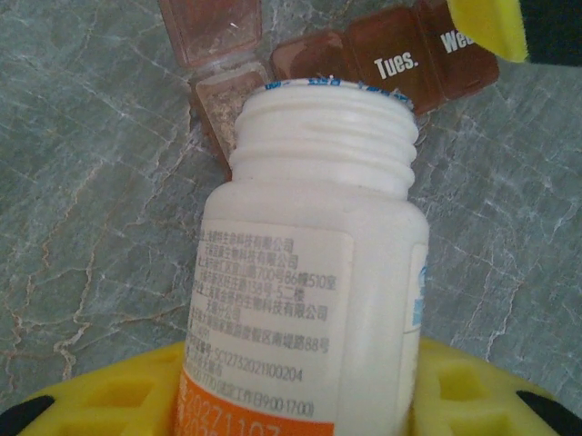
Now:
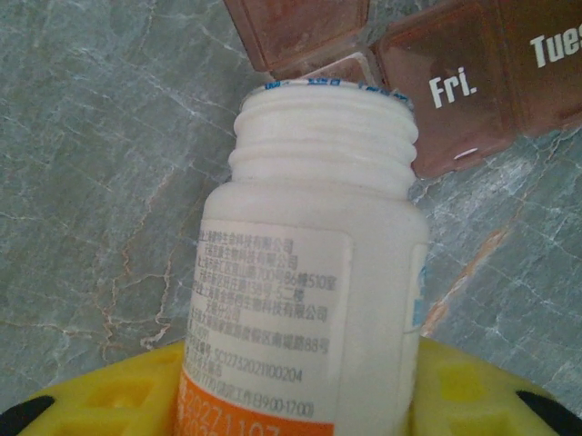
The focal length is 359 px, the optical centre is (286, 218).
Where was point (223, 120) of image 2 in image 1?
[149, 121]
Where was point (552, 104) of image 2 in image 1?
hidden
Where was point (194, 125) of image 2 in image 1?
[123, 125]
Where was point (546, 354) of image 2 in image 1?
[439, 328]
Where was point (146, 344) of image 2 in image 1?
[60, 349]
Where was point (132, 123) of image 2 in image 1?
[64, 121]
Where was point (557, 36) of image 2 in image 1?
[390, 59]
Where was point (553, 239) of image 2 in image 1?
hidden
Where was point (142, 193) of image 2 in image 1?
[69, 185]
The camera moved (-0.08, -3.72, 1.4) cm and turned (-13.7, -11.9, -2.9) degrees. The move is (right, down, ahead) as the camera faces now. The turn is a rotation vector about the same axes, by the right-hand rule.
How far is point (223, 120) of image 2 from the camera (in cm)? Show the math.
Same point in image 1: (149, 121)
Lens distortion: small
Without the rotation = (149, 121) rotated by (13.7, 11.9, 2.9) degrees = (228, 24)
Disparity in y = 24 − 120 = -96 px
Pixels from centre = 24 − 218 = -194 px
Depth = (focal length × move down − pixels from centre × move ahead) / disparity = (359 × (-3.72) − (-194) × 1.4) / (-96) = (-1335.48 − (-271.6)) / (-96) = -1063.88 / (-96) = 11.1 cm
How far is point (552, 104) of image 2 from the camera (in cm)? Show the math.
Same point in image 1: hidden, so can't triangulate
Estimated depth ≈ 9.0 cm
